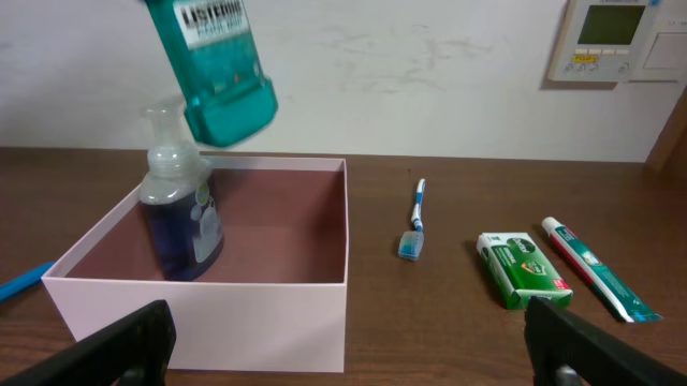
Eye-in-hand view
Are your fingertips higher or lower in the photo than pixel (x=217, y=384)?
In the photo, the fingertips appear higher than pixel (x=217, y=384).

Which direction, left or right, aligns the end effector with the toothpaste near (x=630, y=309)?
My answer: right.

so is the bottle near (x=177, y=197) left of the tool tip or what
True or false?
True.

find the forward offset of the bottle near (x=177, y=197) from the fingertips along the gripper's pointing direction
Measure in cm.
About 19.5 cm.

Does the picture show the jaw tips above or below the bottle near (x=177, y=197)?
In the picture, the jaw tips are below the bottle near (x=177, y=197).

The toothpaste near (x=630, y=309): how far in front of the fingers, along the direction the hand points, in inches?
I'd say 6.6 in.

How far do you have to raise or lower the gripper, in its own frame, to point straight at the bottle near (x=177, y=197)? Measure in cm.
The gripper should go 5.7 cm down.

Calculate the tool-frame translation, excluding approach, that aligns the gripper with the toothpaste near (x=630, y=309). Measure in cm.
It's 25.9 cm right and 15.3 cm down.

